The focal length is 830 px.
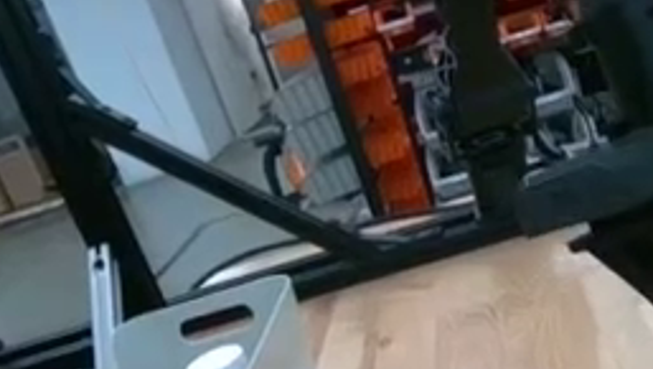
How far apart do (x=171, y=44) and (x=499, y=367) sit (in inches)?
214.32

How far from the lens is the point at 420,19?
2784 millimetres

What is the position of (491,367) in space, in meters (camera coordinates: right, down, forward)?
(0.110, 0.121, 0.529)

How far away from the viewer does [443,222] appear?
811mm

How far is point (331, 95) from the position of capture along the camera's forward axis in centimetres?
306.7

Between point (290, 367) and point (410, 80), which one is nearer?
point (290, 367)

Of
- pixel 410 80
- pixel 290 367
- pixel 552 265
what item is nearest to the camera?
pixel 290 367

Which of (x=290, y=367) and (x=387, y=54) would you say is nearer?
(x=290, y=367)

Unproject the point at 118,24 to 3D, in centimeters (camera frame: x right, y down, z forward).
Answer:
(-131.6, -101.6, 577.0)

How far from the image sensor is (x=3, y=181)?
580.0 centimetres

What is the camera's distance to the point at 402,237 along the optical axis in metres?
0.799

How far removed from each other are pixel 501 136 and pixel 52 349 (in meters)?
0.503

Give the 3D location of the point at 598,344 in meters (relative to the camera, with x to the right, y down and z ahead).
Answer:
(0.174, 0.101, 0.502)

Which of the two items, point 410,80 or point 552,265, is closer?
point 552,265

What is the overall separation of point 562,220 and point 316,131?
3.033 metres

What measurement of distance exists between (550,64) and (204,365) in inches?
92.01

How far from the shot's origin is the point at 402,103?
307.9 cm

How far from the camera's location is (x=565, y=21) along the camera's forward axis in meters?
2.576

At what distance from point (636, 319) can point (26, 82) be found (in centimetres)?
54.2

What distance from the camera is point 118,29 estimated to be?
5775 millimetres

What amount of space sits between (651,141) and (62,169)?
61.3 cm

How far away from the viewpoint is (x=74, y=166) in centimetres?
77.7

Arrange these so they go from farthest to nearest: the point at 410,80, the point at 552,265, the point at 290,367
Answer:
the point at 410,80
the point at 552,265
the point at 290,367
